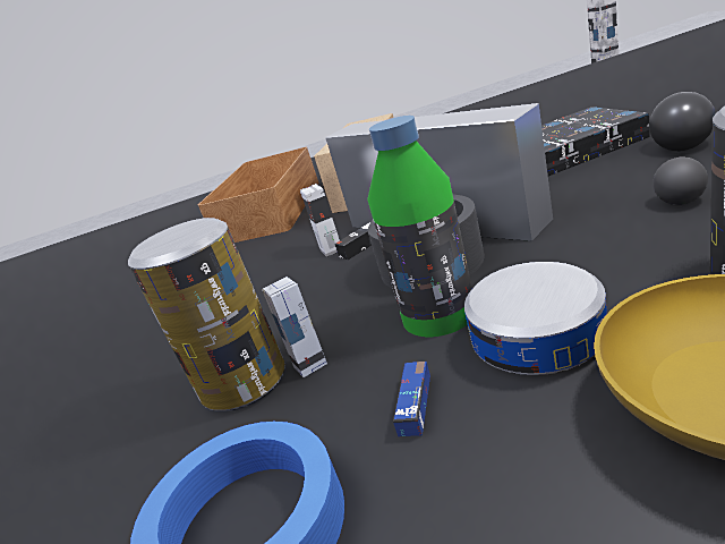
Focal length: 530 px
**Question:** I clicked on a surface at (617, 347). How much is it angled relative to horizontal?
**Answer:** ~50°

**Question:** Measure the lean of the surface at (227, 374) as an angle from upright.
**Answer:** ~0°

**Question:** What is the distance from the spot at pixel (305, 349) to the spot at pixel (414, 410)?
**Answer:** ~0.104 m

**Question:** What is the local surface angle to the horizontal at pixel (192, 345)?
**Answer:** ~90°

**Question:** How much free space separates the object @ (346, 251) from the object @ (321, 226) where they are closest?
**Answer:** ~0.011 m

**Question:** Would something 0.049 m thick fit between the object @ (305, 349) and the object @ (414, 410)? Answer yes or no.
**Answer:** yes

